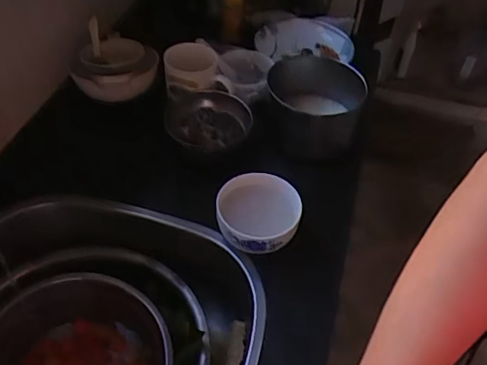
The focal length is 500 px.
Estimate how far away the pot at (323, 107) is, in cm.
73.2
